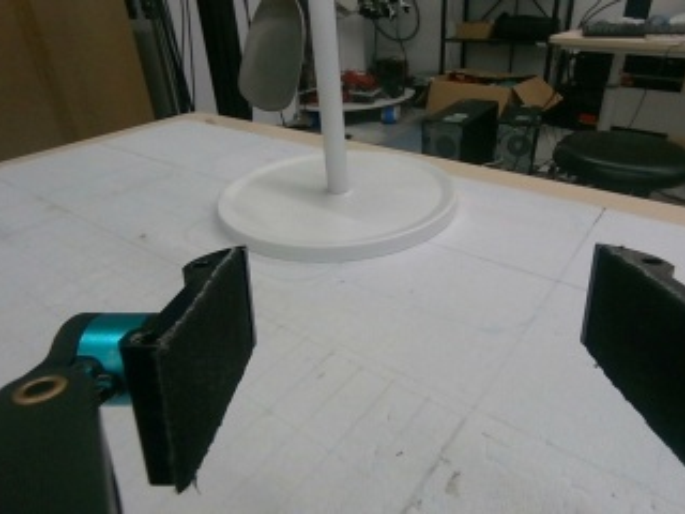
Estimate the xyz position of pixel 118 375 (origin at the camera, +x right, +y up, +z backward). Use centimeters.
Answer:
(-3.4, -1.8, -7.2)

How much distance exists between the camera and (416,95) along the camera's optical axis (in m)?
3.191

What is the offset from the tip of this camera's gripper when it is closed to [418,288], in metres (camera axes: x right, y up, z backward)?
(0.034, -0.014, -0.187)

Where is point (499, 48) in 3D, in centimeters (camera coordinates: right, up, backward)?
(105.7, 140.0, -304.7)

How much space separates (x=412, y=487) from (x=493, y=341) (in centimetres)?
9.9

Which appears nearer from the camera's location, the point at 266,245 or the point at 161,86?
the point at 266,245

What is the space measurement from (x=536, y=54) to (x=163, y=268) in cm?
316.0

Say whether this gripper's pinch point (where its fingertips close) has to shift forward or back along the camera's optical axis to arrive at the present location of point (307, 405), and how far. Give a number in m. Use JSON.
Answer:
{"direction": "forward", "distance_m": 0.111}

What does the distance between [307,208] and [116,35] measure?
1.890m

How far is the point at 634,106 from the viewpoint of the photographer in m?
1.725

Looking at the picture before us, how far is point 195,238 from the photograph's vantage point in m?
0.375

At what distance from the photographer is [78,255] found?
1.194ft

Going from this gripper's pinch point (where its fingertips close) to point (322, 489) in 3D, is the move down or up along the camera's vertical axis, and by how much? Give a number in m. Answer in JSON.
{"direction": "down", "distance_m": 0.086}

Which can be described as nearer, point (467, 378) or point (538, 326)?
point (467, 378)

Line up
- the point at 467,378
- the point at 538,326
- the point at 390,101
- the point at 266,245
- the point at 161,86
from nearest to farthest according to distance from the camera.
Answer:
the point at 467,378 → the point at 538,326 → the point at 266,245 → the point at 161,86 → the point at 390,101

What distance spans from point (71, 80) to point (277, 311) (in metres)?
1.892

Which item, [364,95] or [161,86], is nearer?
[161,86]

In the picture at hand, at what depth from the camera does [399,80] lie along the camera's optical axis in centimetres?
324.3

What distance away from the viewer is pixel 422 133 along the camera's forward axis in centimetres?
174.8

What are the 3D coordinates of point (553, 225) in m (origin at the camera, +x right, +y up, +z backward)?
(0.167, 0.025, -0.358)

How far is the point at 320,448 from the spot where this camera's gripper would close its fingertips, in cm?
12.1

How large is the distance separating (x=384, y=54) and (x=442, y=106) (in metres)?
1.052

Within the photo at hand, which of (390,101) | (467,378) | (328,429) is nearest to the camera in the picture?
(328,429)

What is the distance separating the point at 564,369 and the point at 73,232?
15.07 inches

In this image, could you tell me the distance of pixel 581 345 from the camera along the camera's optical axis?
24.2cm

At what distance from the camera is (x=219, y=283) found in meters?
0.089

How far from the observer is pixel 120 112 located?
1.945 m
